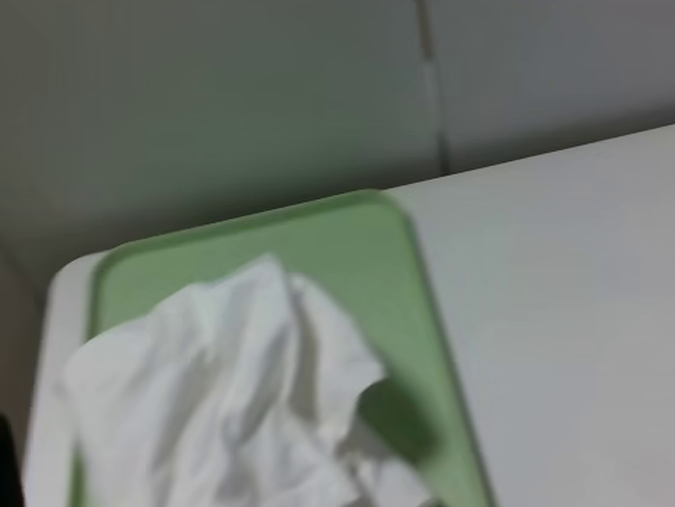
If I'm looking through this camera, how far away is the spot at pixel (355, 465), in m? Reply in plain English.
It's roughly 0.469 m from the lens.

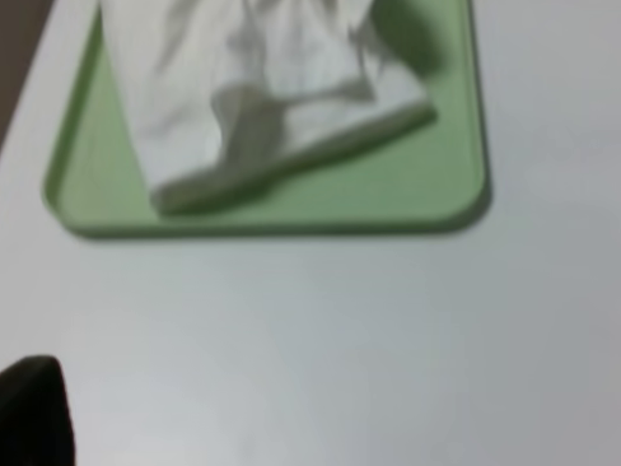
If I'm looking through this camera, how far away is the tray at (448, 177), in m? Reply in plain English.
It's roughly 0.384 m from the lens.

